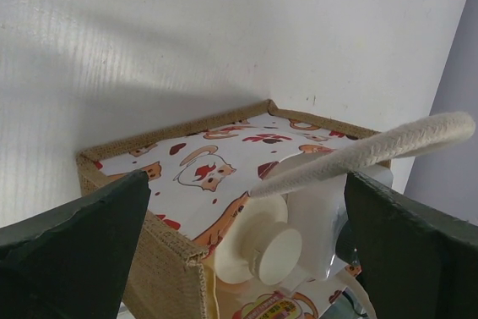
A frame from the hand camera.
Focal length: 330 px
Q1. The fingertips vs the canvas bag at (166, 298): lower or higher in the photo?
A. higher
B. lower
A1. A. higher

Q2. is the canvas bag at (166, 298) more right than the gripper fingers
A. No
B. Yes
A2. A. No

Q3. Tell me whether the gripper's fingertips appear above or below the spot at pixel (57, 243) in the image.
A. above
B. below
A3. A. above

